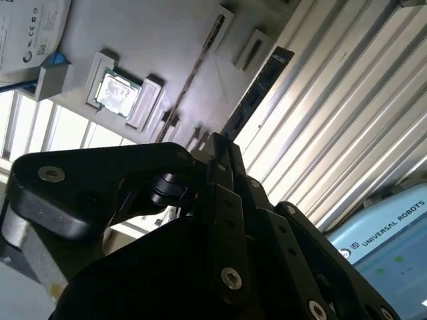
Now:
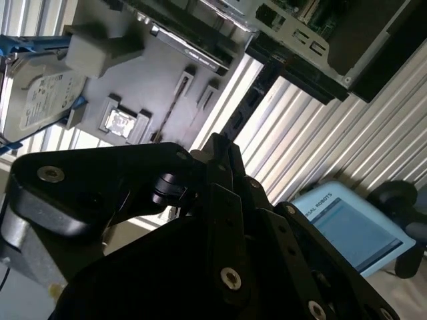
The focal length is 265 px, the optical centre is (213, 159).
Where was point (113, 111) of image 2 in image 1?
[107, 75]
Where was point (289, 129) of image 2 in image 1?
[366, 105]
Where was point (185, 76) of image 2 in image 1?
[221, 13]
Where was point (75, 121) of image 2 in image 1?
[50, 88]
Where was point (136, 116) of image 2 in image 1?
[141, 83]
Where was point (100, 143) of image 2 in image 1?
[90, 125]
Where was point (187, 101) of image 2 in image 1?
[220, 58]
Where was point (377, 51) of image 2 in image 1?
out of view
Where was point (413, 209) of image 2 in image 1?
out of view
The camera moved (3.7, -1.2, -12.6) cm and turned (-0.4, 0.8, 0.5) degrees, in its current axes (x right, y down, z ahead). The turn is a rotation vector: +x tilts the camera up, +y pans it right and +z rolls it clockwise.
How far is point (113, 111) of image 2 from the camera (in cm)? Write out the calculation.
Match in image 1: (107, 75)
Lens distortion: small
Without the rotation = (107, 75) rotated by (0.4, -0.8, -0.5) degrees = (102, 73)
Disparity in y = 73 − 111 = -38 px
Pixels from centre = 73 − 159 = -86 px
Depth = (focal length × move down − pixels from centre × move ahead) ÷ disparity = (265 × (-1.2) − (-86) × (-12.6)) ÷ (-38) = (-318 − 1083.6) ÷ (-38) = -1401.6 ÷ (-38) = 36.9 cm
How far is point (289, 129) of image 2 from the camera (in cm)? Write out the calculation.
Match in image 1: (366, 105)
Lens distortion: small
Without the rotation = (366, 105) rotated by (0.4, -0.8, -0.5) degrees = (361, 102)
Disparity in x = 361 − 289 = 72 px
Pixels from centre = 361 − 213 = 148 px
Depth = (focal length × move right − pixels from centre × move ahead) ÷ disparity = (265 × 3.7 − 148 × (-12.6)) ÷ 72 = (980.5 − (-1864.8)) ÷ 72 = 2845.3 ÷ 72 = 39.5 cm
